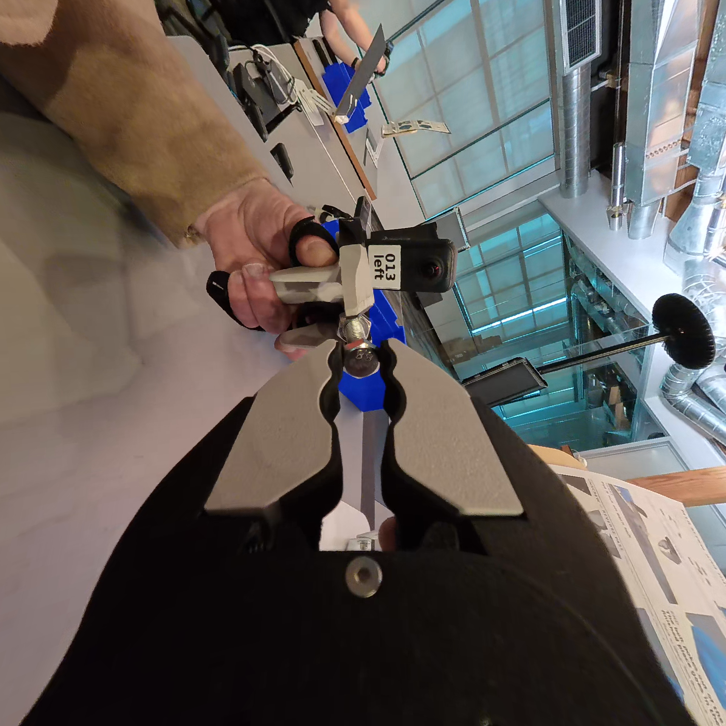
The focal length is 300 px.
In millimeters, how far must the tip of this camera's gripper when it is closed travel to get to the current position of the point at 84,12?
278

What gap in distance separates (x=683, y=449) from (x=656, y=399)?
0.602 m

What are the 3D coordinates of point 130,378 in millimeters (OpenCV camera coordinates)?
(-183, 12, 239)

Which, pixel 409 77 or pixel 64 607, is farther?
pixel 409 77

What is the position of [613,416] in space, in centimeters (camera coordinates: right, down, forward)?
(367.7, 79.0, 446.4)

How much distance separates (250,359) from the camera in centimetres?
36.7

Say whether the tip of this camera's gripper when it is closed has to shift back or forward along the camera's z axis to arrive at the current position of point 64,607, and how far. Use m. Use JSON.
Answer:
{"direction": "forward", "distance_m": 0.025}

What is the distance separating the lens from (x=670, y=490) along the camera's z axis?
2.009 m

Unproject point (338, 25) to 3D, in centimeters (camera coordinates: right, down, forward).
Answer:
(-14.3, -200.9, 181.3)

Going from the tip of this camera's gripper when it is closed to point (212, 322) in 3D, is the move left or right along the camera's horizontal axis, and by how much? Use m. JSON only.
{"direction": "left", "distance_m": 0.164}

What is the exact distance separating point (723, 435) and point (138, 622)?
4.133 meters

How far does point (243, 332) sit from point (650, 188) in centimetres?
417.1

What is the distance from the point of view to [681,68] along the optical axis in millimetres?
2294

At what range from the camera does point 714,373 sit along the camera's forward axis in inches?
106.47

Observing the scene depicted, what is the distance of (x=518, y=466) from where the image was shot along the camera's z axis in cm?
7.4

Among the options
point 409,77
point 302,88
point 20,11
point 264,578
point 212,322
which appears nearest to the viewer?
point 264,578

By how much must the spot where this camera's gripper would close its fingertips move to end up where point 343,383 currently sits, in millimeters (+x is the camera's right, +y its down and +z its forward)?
(-33, 42, 375)

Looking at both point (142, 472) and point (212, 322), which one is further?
point (212, 322)

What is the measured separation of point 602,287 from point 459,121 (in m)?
3.074

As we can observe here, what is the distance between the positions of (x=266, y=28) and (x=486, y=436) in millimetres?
2408

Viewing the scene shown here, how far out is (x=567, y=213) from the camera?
4146mm

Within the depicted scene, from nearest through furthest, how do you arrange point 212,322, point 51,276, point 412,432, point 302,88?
1. point 412,432
2. point 51,276
3. point 212,322
4. point 302,88

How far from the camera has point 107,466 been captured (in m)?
0.208

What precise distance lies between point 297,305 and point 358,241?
0.074 metres

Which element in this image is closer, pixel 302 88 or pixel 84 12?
pixel 84 12

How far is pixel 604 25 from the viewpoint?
323.6 centimetres

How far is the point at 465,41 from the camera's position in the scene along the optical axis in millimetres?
3648
